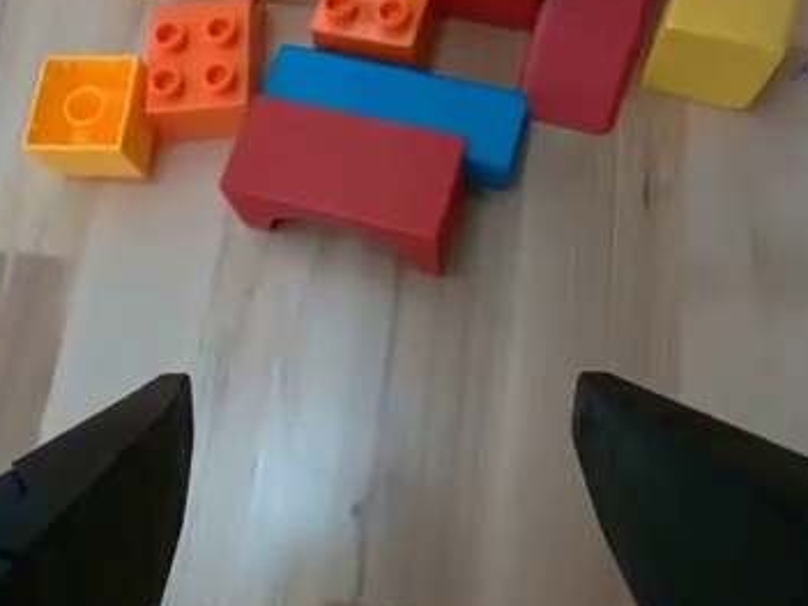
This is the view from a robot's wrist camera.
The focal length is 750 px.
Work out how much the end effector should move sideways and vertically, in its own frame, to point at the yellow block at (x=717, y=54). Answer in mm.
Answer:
right: 95mm, then up: 45mm
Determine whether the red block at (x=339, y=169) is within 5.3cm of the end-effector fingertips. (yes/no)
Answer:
no
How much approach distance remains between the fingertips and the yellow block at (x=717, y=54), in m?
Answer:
0.105m
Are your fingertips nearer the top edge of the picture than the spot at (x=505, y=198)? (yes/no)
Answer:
no
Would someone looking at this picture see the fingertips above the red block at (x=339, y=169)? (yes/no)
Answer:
no
